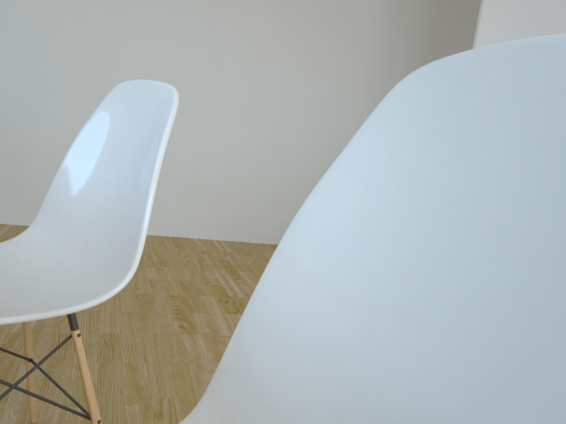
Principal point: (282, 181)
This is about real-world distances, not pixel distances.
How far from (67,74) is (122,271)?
2.67 metres

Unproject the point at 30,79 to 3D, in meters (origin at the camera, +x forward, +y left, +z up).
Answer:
(3.13, 1.62, 0.65)

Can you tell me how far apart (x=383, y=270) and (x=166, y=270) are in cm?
250

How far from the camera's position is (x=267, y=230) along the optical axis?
12.5 ft

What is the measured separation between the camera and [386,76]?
3.97 meters

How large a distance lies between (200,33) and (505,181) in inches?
133

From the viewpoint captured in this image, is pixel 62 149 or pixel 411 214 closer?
pixel 411 214

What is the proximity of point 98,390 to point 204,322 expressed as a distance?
0.67 m

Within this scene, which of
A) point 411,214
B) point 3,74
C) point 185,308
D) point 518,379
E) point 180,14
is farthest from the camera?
point 180,14

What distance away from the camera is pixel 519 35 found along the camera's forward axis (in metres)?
2.69

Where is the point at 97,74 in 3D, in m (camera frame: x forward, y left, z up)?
(3.25, 1.24, 0.71)

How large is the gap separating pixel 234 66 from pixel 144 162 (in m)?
2.65

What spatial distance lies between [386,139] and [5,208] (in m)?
3.35

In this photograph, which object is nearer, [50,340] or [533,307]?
[533,307]

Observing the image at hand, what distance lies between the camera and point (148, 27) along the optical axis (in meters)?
3.32

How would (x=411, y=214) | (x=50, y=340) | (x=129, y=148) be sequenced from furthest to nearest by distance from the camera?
(x=50, y=340) → (x=129, y=148) → (x=411, y=214)

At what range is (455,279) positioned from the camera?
0.31 m

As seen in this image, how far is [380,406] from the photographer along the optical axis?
32cm

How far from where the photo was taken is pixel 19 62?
309 cm

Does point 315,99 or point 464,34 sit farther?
point 464,34

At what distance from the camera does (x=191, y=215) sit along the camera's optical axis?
11.8ft

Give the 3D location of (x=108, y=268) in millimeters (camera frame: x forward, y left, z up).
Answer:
(976, 348, -174)

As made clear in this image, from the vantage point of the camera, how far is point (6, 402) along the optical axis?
4.34 ft
